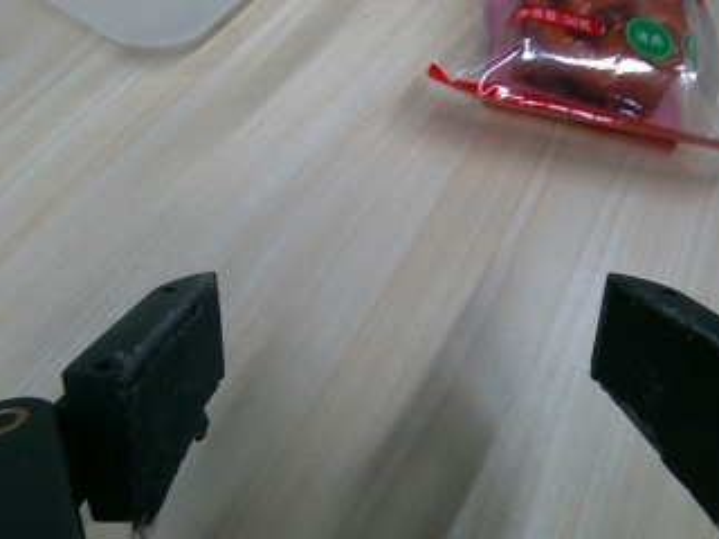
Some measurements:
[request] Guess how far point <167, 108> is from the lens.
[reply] 14.6 cm
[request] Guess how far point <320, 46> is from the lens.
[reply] 16.5 cm
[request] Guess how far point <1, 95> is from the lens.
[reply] 14.0 cm
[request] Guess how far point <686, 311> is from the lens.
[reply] 7.6 cm
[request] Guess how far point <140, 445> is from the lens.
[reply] 6.5 cm
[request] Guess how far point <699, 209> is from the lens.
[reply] 16.2 cm
